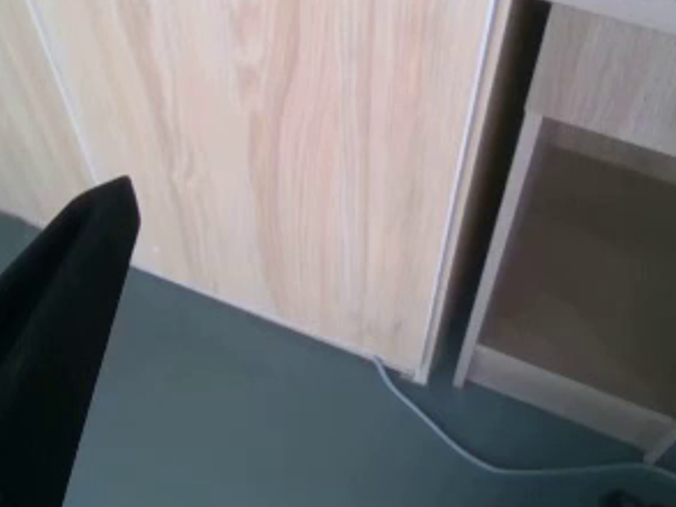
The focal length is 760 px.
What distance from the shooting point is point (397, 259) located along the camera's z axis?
780mm

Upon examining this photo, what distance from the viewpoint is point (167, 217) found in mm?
871

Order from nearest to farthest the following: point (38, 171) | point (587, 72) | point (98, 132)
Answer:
point (587, 72) < point (98, 132) < point (38, 171)

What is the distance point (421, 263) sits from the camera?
77.1 centimetres

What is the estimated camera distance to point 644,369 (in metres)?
0.92

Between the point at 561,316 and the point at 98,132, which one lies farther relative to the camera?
the point at 561,316

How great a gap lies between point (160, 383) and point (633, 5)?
75.5 centimetres

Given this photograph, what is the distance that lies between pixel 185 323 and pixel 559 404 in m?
0.51

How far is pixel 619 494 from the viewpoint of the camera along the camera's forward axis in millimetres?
954

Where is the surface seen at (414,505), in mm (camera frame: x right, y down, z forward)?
(93, 307, 936)

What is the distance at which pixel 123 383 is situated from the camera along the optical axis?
3.316 feet

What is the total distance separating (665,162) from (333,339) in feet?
1.75

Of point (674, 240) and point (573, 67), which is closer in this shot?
point (573, 67)

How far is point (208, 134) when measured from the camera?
72.7cm

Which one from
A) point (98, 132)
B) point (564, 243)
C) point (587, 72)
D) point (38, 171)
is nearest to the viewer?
point (587, 72)

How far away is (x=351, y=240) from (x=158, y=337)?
398mm

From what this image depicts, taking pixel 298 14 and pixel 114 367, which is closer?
pixel 298 14

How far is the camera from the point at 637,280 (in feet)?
3.27

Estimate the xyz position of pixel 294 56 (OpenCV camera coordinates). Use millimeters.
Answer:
(-35, -159, 612)

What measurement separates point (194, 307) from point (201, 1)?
56.4 centimetres

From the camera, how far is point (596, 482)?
963 millimetres

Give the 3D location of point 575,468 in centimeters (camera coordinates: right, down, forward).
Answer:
(30.3, 27.5, 97.2)

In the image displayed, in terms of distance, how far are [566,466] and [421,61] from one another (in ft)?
2.04
